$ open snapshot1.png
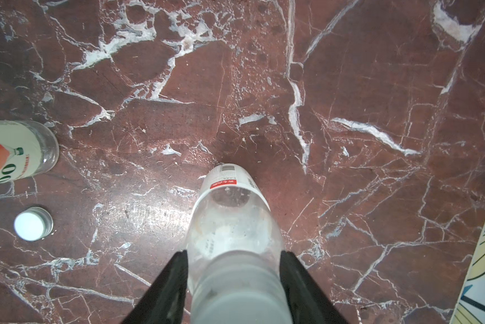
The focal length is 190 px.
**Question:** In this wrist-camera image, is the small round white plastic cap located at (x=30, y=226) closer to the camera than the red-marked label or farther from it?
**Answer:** farther

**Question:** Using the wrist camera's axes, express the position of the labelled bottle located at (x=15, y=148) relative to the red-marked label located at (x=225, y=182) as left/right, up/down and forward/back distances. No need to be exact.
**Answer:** 0.22 m to the left, 0.03 m up, 0.03 m forward

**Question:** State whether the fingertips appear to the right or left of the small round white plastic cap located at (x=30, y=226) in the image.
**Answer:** right

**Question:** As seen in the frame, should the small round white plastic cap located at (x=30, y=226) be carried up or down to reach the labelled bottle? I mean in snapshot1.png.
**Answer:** up

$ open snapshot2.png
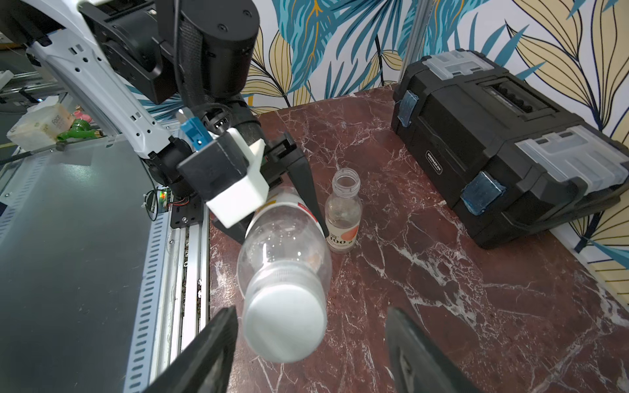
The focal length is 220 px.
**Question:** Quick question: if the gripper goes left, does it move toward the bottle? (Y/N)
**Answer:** Y

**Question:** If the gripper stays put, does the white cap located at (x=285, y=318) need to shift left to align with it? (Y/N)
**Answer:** N

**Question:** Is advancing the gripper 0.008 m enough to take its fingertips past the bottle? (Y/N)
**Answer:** N

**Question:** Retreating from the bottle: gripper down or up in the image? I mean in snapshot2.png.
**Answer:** down

